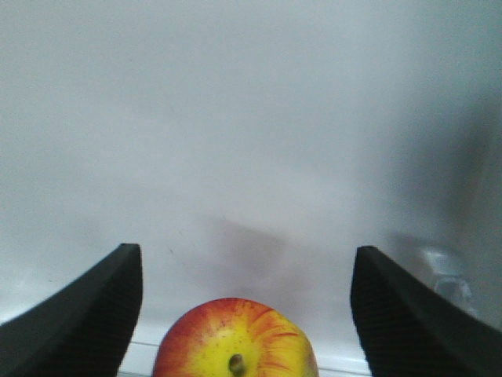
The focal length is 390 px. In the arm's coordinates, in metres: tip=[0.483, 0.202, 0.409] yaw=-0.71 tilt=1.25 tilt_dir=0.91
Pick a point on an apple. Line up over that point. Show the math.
Apple: at (234, 345)
Where the gripper would land: (268, 366)
Error right in the picture ≈ -0.013 m
Error up in the picture ≈ 0.010 m
Picture right, in the arm's axes = (cos(yaw), sin(yaw)) = (cos(-0.71), sin(-0.71)) = (0.758, -0.652)
Picture up, in the arm's axes = (-sin(yaw), cos(yaw)) = (0.652, 0.758)
Move = error right * picture right + error up * picture up = -0.013 * (0.758, -0.652) + 0.010 * (0.652, 0.758) = (-0.003, 0.016) m
Goal = tip + move = (0.483, 0.202) + (-0.003, 0.016) = (0.480, 0.218) m
Length of the move = sqrt((-0.003)^2 + 0.016^2) = 0.016 m
Lined up to begin with (within 0.02 m)? 0.016 < 0.02, so yes
